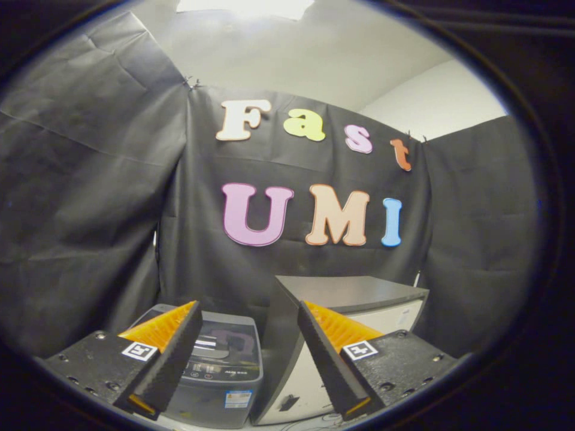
Give me the direct distance from the dark glossy lid seen at (227,341) to the boxy cabinet seen at (347,293).
Answer: Approximately 0.378m.
what is distance of the point at (333,211) to the camera
Answer: About 0.873m.
At what distance from the camera does the boxy cabinet seen at (347,293) appear?
Answer: About 0.416m.
I'm trying to tell which is farther from the camera, the dark glossy lid seen at (227,341) or the point at (203,174).
Answer: It's the point at (203,174).
Find the distance between the point at (340,157) and the point at (333,211).
Answer: That's roughly 0.327m.
Depth-wise, which is further back, the point at (340,157) or the point at (263,294)?
Answer: The more distant is the point at (340,157).
